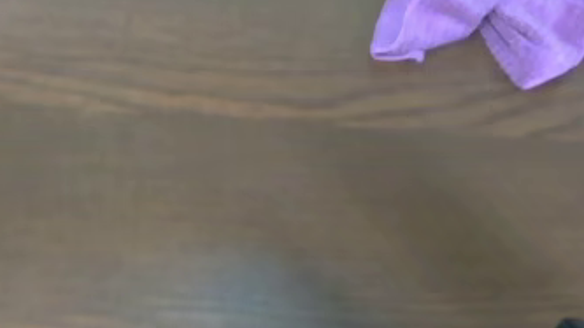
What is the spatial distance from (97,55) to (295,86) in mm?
156

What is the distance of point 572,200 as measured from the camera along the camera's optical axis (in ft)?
1.281

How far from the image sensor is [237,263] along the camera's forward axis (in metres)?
0.338

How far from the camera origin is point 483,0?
0.462 meters

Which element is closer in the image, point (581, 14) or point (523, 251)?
point (523, 251)

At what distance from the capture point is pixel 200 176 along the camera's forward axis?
37.4 centimetres

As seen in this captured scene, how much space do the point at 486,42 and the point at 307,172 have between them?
20.4cm

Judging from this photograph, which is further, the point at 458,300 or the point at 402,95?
the point at 402,95

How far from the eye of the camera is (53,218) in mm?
344

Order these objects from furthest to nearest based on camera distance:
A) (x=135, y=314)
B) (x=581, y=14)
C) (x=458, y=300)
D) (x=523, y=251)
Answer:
(x=581, y=14), (x=523, y=251), (x=458, y=300), (x=135, y=314)

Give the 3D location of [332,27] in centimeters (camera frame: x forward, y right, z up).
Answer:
(47.8, 3.3, 11.5)

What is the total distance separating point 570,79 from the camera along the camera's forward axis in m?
0.464

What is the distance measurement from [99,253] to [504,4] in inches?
14.34

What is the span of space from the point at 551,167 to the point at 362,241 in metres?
0.154

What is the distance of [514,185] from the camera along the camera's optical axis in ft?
1.294

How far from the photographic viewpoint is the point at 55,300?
0.313 meters

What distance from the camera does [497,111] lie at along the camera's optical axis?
1.429ft

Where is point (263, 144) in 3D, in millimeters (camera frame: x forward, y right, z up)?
(396, -20, 13)

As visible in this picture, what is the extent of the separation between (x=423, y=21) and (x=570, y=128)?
137 mm

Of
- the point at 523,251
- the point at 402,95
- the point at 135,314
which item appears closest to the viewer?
the point at 135,314

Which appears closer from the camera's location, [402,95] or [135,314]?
[135,314]

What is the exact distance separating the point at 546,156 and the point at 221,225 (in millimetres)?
236

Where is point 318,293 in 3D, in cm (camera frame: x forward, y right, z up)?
(33.2, 1.5, -7.5)
